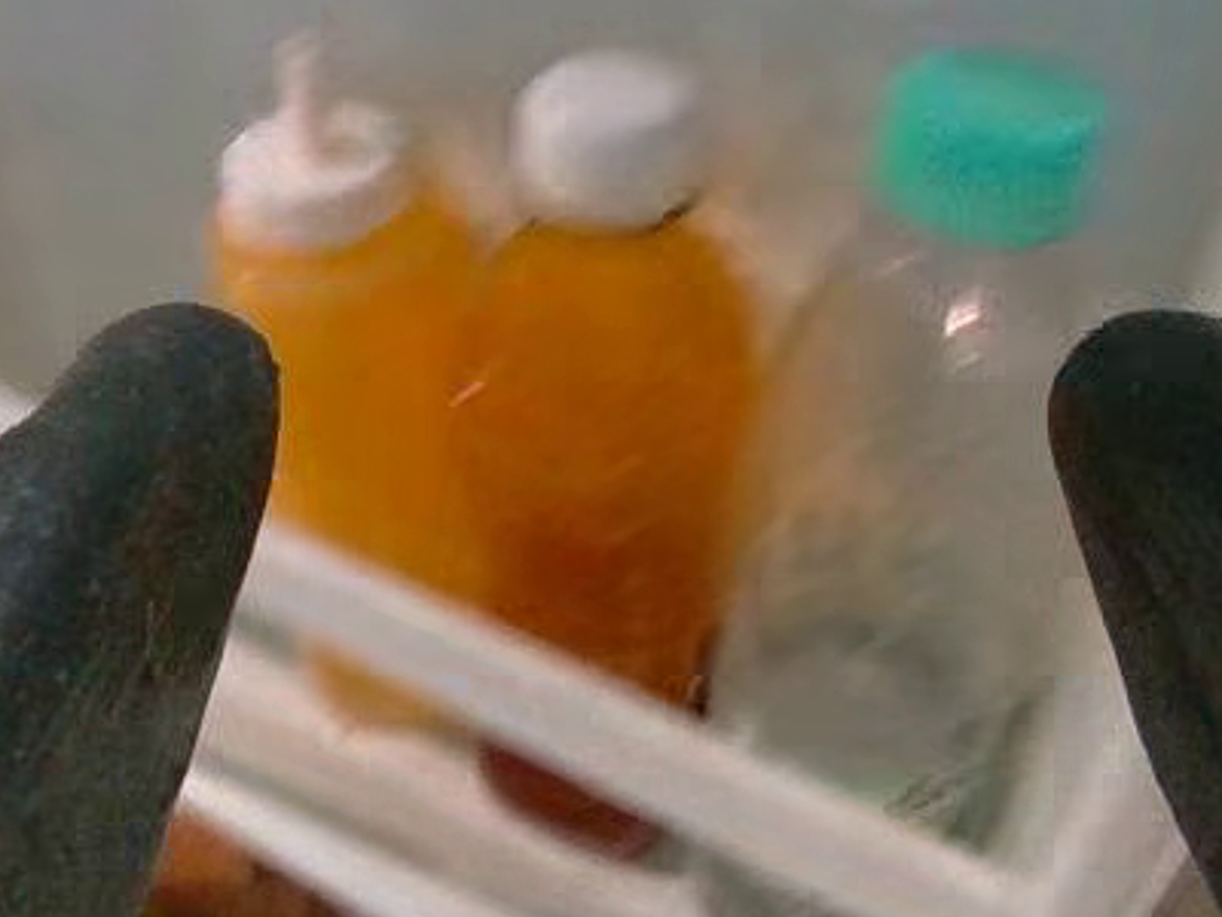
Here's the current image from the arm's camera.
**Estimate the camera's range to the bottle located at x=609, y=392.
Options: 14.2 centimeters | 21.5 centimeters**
21.5 centimeters

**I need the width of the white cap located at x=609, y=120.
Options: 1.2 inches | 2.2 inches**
1.2 inches

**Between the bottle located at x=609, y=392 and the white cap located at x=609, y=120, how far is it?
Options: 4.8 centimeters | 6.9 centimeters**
4.8 centimeters

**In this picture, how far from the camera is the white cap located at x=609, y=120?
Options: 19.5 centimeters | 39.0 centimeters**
19.5 centimeters

